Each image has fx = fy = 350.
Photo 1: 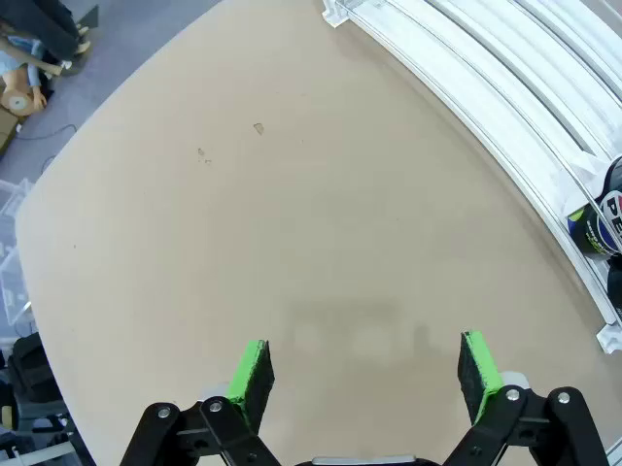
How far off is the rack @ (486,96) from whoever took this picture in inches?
around 9 inches

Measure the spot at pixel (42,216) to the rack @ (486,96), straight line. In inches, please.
around 20 inches

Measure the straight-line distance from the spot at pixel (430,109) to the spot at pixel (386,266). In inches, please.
around 5 inches

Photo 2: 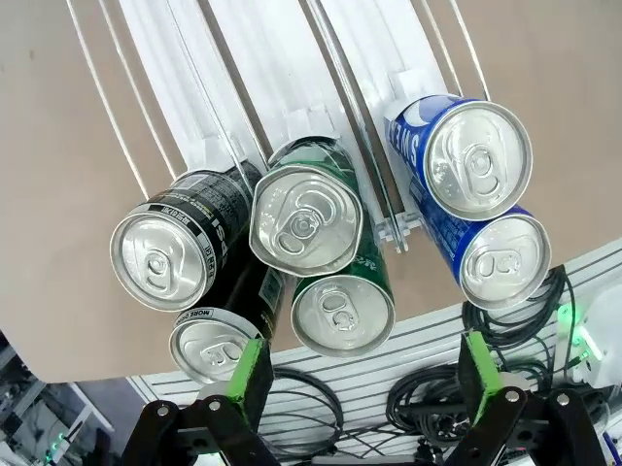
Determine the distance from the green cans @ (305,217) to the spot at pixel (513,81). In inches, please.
around 9 inches

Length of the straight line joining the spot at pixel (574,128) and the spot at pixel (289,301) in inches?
around 13 inches

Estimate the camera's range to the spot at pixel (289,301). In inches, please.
around 13 inches

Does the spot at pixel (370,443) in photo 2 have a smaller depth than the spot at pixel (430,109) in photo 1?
nope

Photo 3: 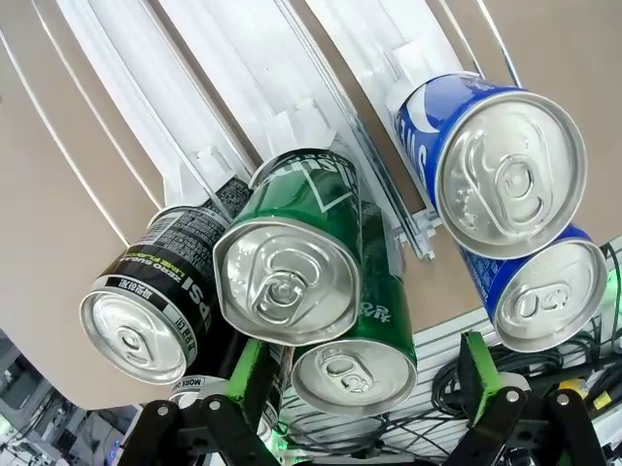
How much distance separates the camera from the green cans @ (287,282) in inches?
around 4 inches

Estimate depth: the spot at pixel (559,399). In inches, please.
around 3 inches

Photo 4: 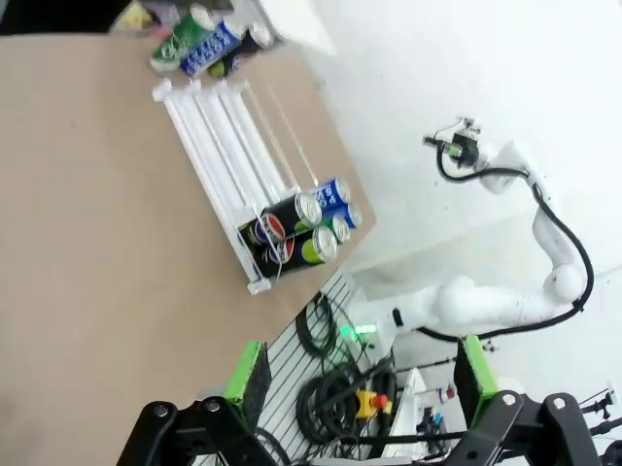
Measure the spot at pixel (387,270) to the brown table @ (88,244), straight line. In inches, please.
around 80 inches

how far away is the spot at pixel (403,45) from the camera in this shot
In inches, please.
around 69 inches

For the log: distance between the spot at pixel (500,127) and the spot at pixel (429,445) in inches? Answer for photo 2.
around 25 inches

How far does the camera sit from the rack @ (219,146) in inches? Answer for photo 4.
around 24 inches

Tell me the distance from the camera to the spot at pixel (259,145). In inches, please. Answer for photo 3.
around 9 inches

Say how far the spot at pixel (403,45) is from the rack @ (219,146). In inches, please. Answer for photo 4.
around 64 inches

